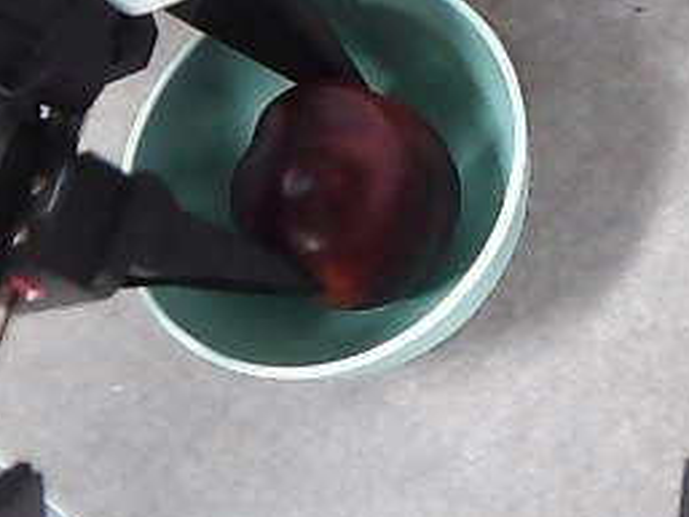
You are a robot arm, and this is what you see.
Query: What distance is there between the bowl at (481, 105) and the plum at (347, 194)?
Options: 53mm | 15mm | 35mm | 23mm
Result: 53mm
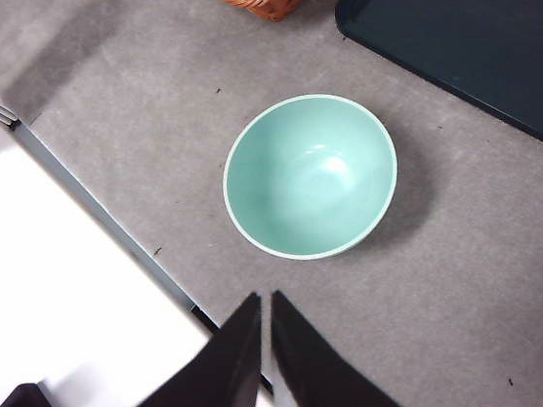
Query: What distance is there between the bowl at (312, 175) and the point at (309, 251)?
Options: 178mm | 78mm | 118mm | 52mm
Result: 78mm
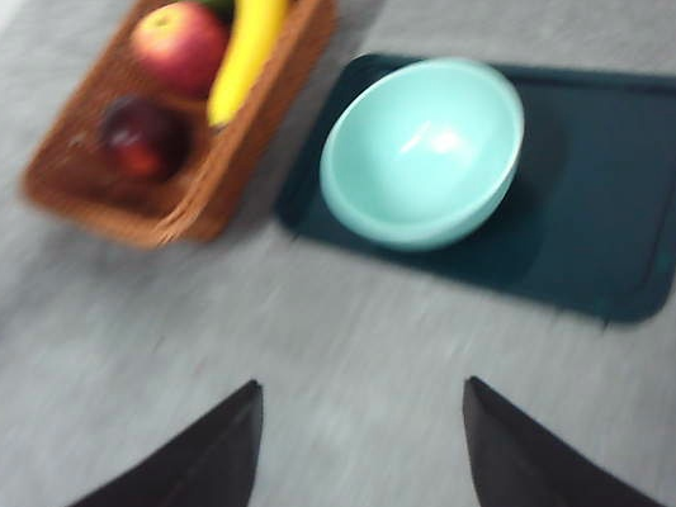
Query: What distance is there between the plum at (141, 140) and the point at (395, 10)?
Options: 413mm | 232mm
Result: 232mm
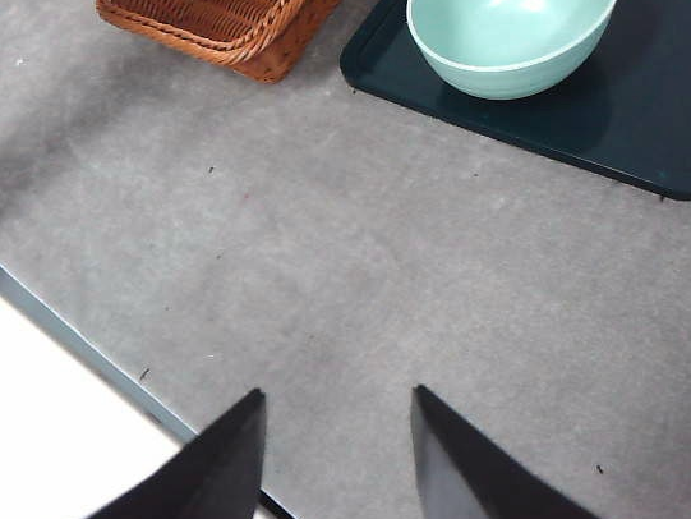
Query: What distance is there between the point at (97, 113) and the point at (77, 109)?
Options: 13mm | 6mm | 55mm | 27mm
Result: 27mm
